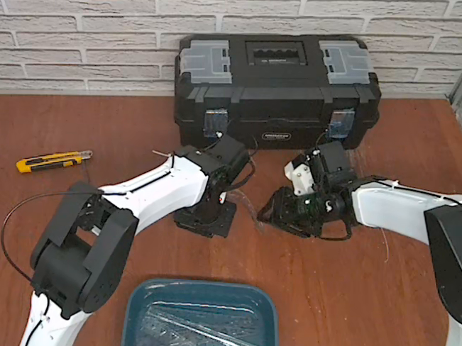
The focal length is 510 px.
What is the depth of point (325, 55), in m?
1.062
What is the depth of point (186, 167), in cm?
72.6
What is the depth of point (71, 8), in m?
1.088
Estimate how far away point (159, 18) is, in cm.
110.9
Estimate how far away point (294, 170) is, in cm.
96.5
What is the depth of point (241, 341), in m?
0.862
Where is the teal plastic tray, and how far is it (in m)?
(177, 332), 0.872 m
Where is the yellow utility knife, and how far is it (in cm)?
(51, 159), 110.4 cm
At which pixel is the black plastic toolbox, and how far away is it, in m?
(310, 92), 1.007 m
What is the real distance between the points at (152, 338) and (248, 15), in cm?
67.6
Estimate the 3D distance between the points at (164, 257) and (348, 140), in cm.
45.5
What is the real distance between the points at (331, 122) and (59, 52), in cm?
62.0
